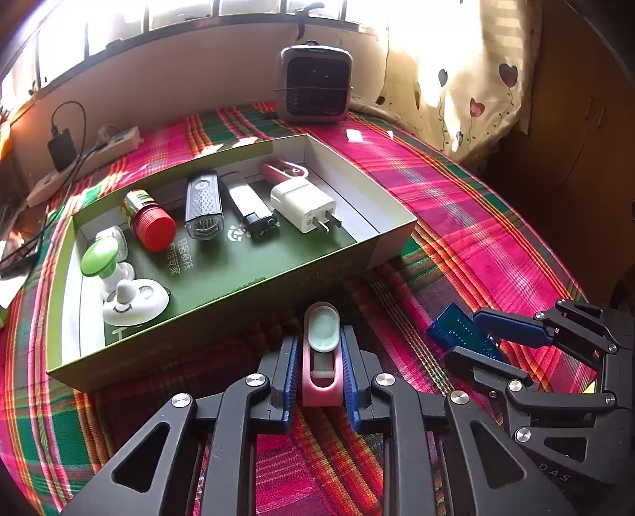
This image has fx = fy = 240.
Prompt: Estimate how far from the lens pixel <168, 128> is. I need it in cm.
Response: 33.6

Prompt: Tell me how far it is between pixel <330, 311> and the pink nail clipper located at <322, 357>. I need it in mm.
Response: 23

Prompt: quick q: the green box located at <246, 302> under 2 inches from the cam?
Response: no

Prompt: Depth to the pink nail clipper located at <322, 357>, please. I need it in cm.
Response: 10.6

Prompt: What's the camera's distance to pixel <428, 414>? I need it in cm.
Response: 6.4

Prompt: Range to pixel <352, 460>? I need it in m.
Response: 0.091

